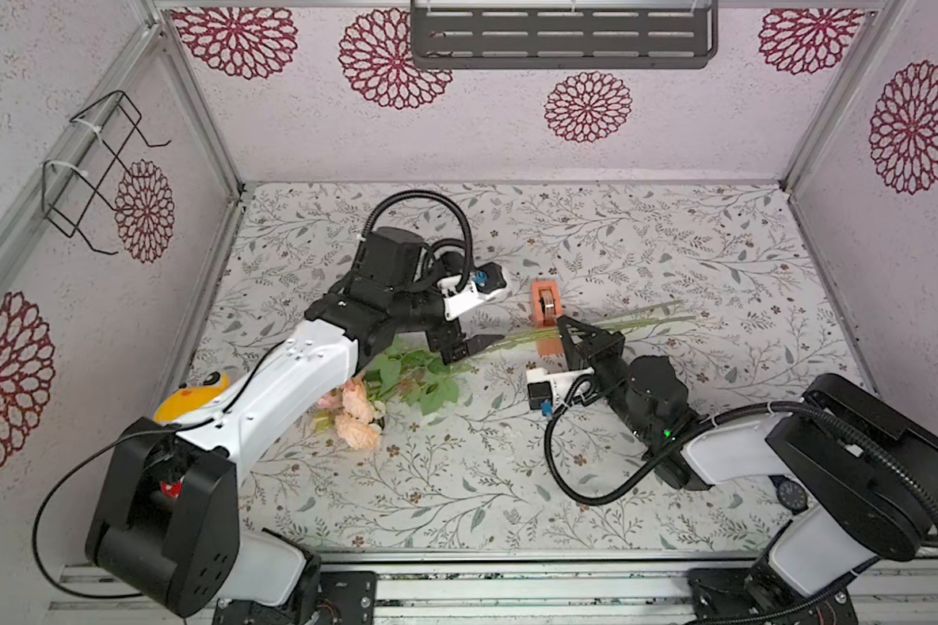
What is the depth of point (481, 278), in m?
0.690
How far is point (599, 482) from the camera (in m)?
0.856
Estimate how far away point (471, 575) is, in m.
0.788
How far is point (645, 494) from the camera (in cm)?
84.9
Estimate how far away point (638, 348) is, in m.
0.997
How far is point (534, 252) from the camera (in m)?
1.135
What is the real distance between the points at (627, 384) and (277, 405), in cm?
40.7
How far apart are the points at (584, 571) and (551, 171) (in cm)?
76.2
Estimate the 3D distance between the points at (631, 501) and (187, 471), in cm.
60.5
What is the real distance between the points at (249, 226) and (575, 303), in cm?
66.1
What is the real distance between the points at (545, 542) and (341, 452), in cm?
32.3
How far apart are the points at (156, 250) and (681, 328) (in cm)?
91.3
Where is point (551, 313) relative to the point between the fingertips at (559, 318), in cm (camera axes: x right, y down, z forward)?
-0.1, 0.5, 10.1
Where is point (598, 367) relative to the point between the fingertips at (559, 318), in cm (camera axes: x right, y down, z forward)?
4.1, 5.5, -8.7
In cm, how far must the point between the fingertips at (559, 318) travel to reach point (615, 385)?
14.1
